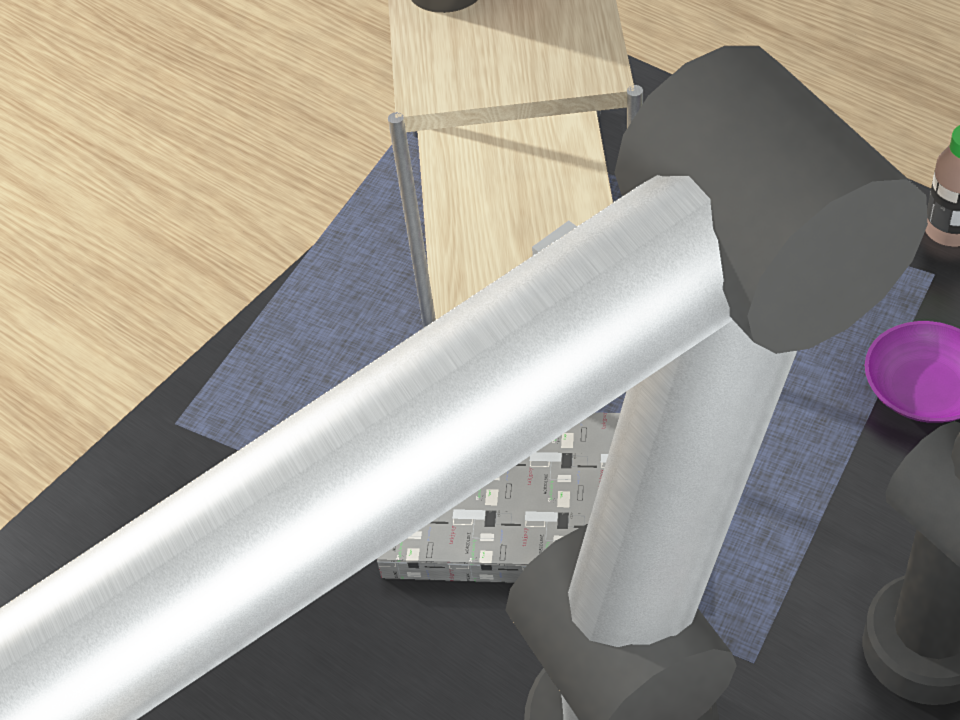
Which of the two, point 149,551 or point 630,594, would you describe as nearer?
point 149,551

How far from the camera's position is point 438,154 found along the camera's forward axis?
1.433m

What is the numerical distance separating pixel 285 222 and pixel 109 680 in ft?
6.912

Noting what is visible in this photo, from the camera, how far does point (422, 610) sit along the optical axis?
1157mm

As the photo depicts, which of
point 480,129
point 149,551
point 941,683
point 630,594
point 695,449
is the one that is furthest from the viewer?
point 480,129

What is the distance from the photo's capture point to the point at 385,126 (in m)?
2.877

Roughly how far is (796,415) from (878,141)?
1.633 meters

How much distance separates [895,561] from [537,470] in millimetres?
270

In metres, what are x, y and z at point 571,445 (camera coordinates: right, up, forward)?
(0.070, -0.065, 1.207)

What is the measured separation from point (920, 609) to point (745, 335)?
36.9 cm

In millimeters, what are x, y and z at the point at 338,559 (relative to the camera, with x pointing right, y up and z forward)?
(-62, -87, 694)

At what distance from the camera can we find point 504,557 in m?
1.150

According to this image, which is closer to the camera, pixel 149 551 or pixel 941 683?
pixel 149 551

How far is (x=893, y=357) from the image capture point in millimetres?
1256

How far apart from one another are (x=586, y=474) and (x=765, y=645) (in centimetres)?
18.3

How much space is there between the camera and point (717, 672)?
94.5 cm

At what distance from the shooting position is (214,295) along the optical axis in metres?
2.651

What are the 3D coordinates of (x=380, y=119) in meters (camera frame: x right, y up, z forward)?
(-0.182, 0.439, 2.889)

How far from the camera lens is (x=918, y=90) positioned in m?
2.823

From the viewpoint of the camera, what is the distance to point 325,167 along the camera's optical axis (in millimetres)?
2822

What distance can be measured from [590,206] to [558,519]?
33.0 centimetres

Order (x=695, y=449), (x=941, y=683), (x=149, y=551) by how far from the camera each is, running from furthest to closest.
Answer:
(x=941, y=683) → (x=695, y=449) → (x=149, y=551)

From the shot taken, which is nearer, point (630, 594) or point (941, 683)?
point (630, 594)
